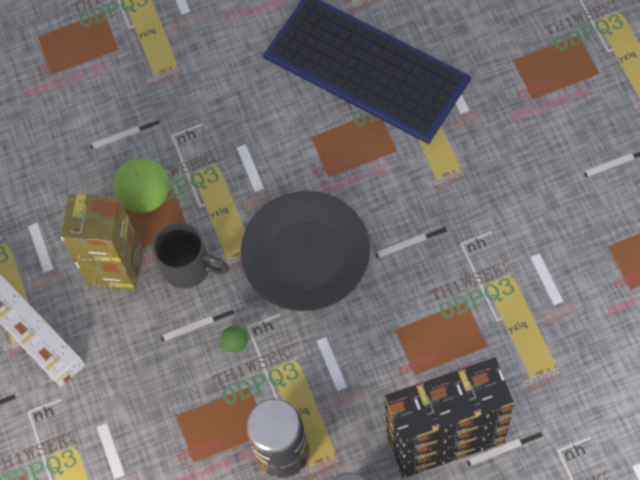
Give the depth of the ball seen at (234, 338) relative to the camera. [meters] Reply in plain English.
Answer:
2.12m from the camera.
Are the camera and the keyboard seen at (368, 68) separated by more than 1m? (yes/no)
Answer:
yes
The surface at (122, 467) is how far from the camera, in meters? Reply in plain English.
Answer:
I'd estimate 2.10m.
